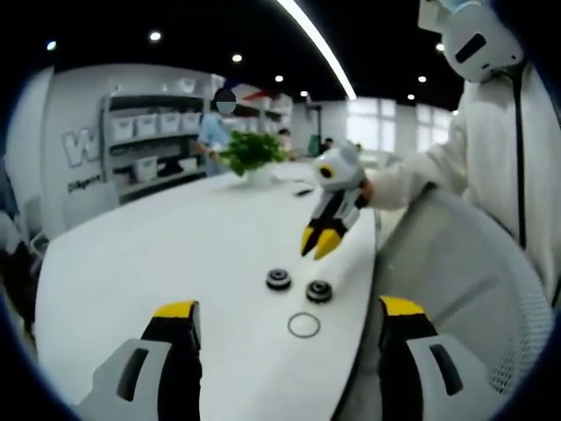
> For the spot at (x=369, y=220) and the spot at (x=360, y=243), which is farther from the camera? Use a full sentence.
Comparing the spot at (x=360, y=243) and the spot at (x=369, y=220), the more distant object is the spot at (x=369, y=220).
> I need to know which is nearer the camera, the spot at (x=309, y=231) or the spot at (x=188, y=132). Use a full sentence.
Depth-wise, of the spot at (x=309, y=231) and the spot at (x=188, y=132), the nearer is the spot at (x=309, y=231).
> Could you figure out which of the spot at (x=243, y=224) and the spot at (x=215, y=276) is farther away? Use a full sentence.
In this photo, of the spot at (x=243, y=224) and the spot at (x=215, y=276), the more distant one is the spot at (x=243, y=224).
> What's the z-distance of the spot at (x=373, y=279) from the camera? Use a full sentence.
In camera coordinates, the spot at (x=373, y=279) has a depth of 34 cm.
